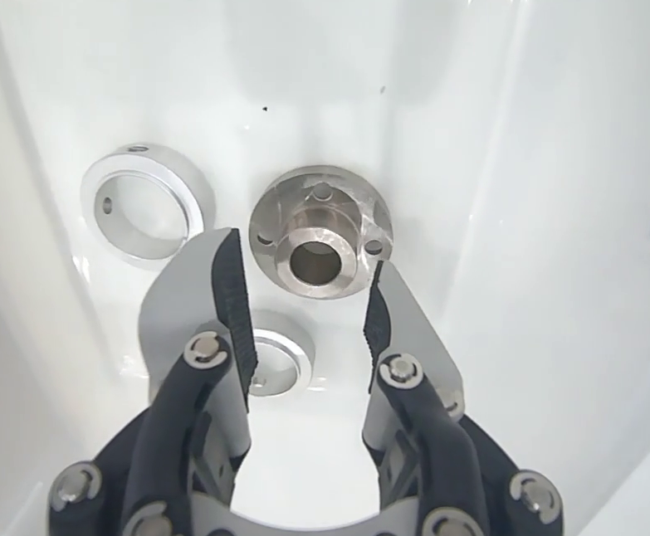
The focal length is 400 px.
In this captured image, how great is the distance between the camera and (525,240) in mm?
159

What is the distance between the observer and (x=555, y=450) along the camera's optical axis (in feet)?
0.756

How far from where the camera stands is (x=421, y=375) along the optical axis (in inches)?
3.56

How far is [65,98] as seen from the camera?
0.138m

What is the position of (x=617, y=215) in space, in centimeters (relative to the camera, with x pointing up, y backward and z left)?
(2.0, -15.0, -10.9)

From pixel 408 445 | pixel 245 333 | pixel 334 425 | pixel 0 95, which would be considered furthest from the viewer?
pixel 334 425

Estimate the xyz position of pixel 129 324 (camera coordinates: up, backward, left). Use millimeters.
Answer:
(-29, -198, 101)

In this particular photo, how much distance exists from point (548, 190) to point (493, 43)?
56mm

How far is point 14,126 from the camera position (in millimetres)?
145

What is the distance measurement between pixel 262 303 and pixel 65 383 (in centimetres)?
14.8

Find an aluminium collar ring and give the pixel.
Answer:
(144, 213)

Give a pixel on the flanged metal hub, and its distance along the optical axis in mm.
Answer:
(319, 226), 135 mm

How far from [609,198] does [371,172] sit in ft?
0.286

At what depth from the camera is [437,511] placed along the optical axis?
6.1cm

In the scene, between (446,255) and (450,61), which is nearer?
(450,61)

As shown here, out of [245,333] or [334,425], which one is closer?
[245,333]

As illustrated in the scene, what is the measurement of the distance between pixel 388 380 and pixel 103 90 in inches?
5.40

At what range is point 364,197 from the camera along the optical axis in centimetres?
13.6

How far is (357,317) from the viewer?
0.186 meters

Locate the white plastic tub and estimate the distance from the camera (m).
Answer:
[613, 120], 0.132 m
